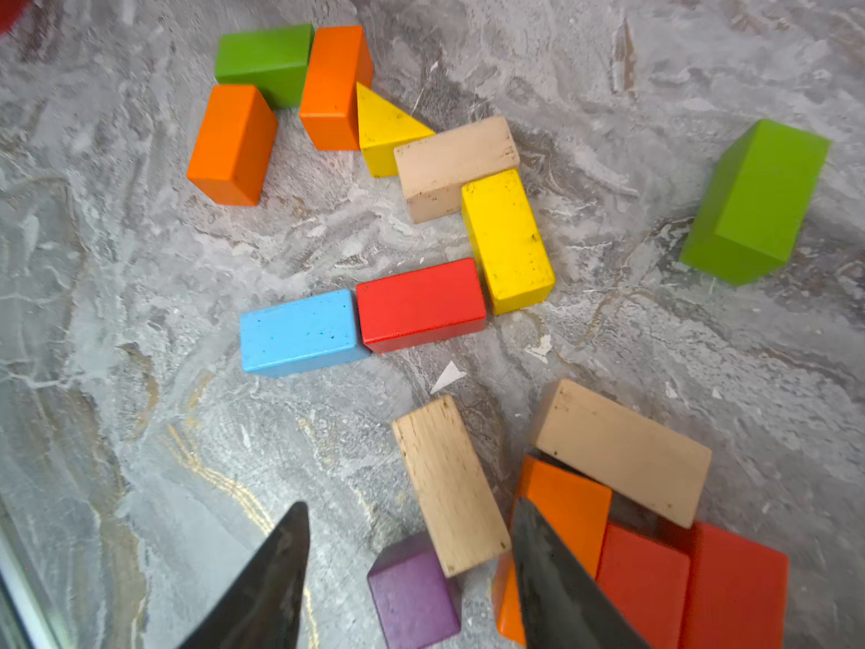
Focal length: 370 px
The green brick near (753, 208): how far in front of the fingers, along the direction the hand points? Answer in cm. 10.2
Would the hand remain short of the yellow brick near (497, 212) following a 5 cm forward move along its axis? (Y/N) Y
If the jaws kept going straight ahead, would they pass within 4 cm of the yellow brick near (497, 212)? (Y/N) N
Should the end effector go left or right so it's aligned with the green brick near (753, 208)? right
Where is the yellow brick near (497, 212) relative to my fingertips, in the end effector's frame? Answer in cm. right 3.8, then up 4.6, then forward 11.8
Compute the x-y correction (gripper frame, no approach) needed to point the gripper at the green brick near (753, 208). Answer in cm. right 14.6, then up 5.2
